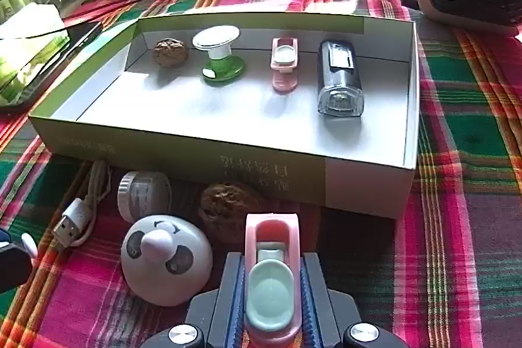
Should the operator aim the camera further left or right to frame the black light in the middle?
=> right
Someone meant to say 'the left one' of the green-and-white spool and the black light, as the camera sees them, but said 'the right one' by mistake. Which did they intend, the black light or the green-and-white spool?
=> the green-and-white spool
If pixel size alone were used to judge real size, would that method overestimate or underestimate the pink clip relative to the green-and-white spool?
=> overestimate
